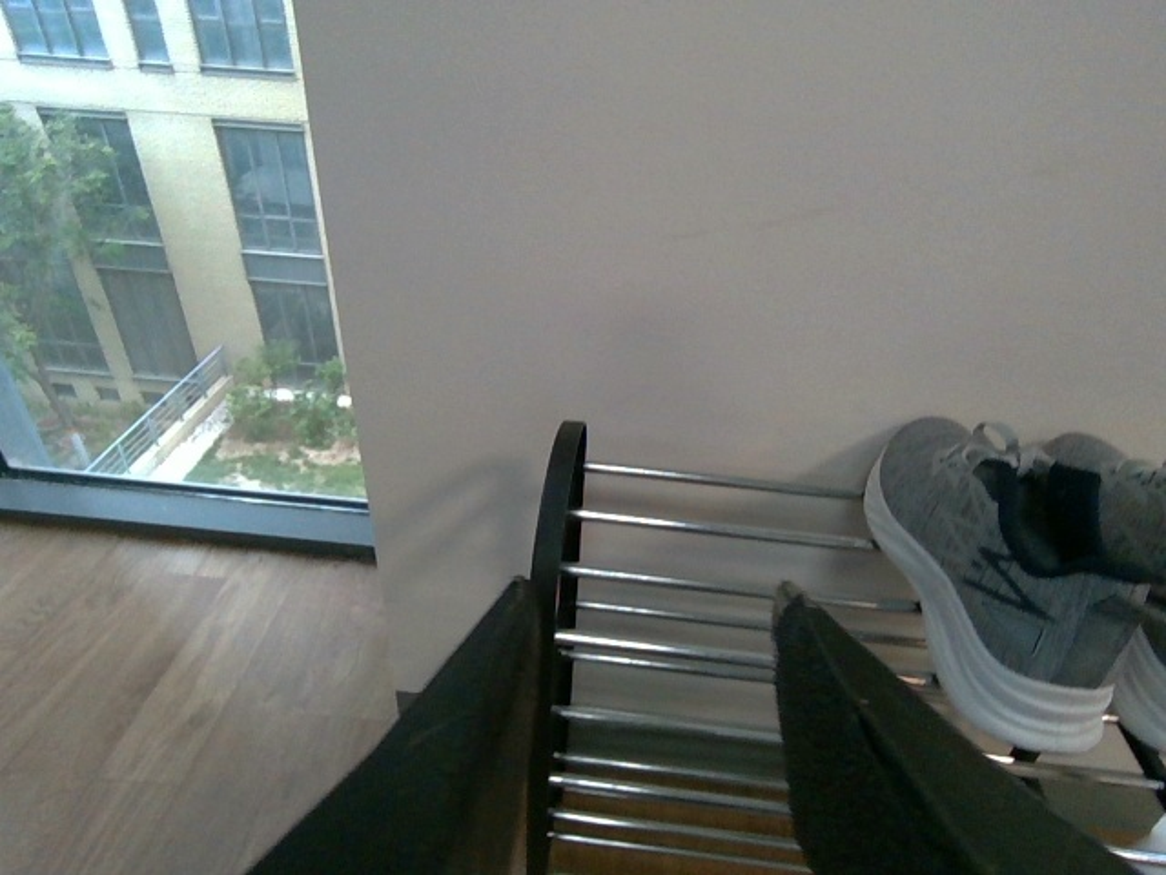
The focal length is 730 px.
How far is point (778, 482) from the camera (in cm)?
59.7
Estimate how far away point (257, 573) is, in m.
1.217
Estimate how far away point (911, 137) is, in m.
0.465
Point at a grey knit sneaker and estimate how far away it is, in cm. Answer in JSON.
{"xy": [1026, 648], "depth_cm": 35.9}
